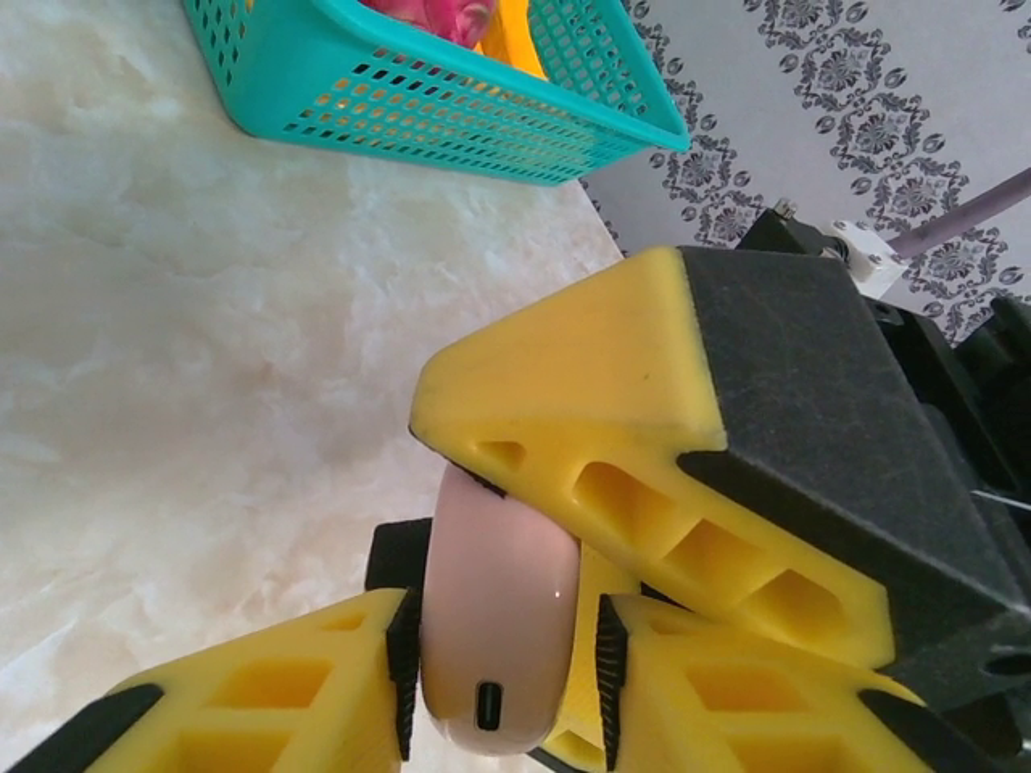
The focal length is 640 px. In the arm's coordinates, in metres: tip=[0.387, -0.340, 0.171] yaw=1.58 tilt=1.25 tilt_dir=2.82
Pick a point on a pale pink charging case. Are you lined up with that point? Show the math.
Pale pink charging case: pixel (503, 564)
Spot straight below the gripper: (510, 622)
Error right in the image ≈ -0.015 m
Error up in the image ≈ 0.000 m
Image right, in the arm's axes = (cos(yaw), sin(yaw)) = (cos(1.58), sin(1.58)) = (-0.009, 1.000)
Image up, in the arm's axes = (-sin(yaw), cos(yaw)) = (-1.000, -0.009)
Move = error right × image right + error up × image up = -0.015 × (-0.009, 1.000) + 0.000 × (-1.000, -0.009) = (0.000, -0.015) m
New position = tip + move = (0.387, -0.340) + (0.000, -0.015) = (0.387, -0.355) m
Distance to move = √(0.000² + (-0.015)²) = 0.015 m
Lined up (within 0.02 m)? 0.015 < 0.02, so yes
